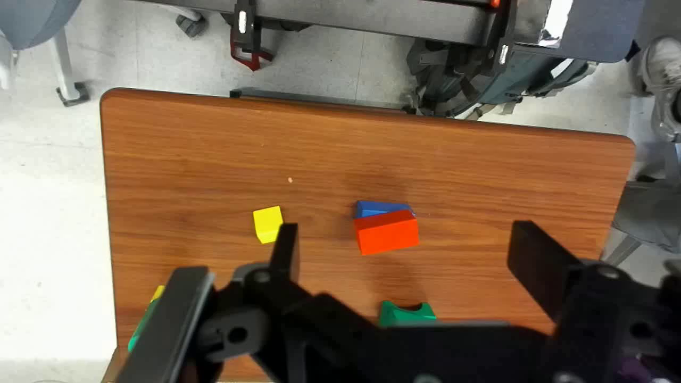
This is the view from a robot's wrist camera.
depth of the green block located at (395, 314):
0.47 meters
